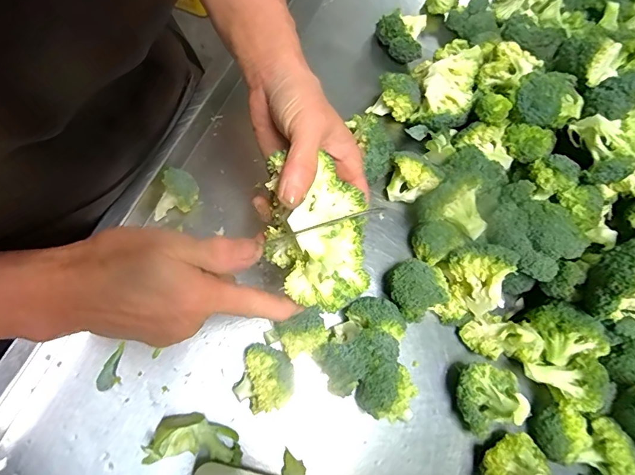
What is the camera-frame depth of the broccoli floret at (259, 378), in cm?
36.7
